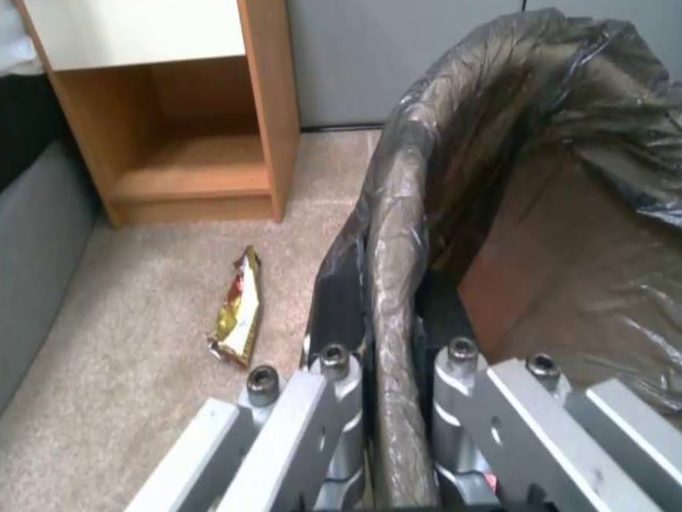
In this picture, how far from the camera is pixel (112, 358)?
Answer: 63.3 cm.
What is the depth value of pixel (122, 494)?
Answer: 49.9 cm.
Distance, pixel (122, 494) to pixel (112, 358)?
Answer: 19.9 cm.
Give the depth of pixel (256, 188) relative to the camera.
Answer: 82.5 cm.
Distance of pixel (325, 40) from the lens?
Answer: 95.4 cm.
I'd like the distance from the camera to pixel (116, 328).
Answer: 67.2 cm.
